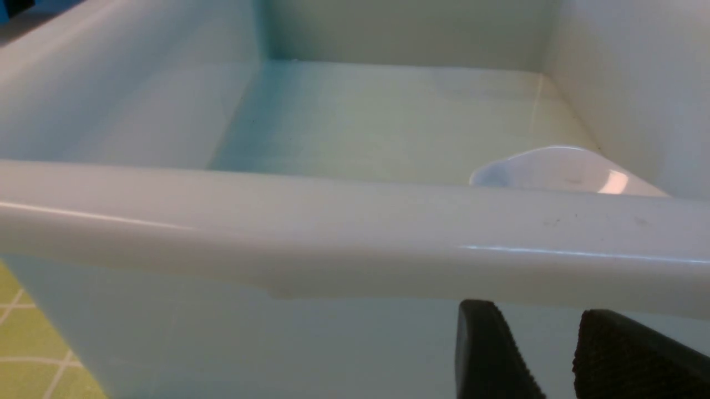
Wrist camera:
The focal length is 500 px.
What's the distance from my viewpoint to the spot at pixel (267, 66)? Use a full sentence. The z-distance from the camera to the spot at pixel (267, 66) is 53.8 cm.
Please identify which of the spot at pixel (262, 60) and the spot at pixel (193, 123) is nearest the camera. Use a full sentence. In this photo, of the spot at pixel (262, 60) and the spot at pixel (193, 123), the one closer to the camera is the spot at pixel (193, 123).
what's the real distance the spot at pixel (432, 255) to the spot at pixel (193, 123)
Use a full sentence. Going straight from the spot at pixel (432, 255) to the spot at pixel (193, 123) covers 28.7 cm.
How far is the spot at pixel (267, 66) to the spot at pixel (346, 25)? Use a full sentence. In the real scene, the spot at pixel (267, 66) and the spot at pixel (346, 25) are separated by 9.5 cm, point to point.
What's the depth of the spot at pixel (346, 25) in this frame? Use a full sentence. From the lens, the spot at pixel (346, 25) is about 52.6 cm away.
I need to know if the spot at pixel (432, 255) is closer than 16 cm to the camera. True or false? true
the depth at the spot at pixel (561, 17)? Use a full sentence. Seen from the camera, the spot at pixel (561, 17) lies at a depth of 50.7 cm.
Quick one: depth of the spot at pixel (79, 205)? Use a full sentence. The distance from the camera to the spot at pixel (79, 205) is 12.0 cm.
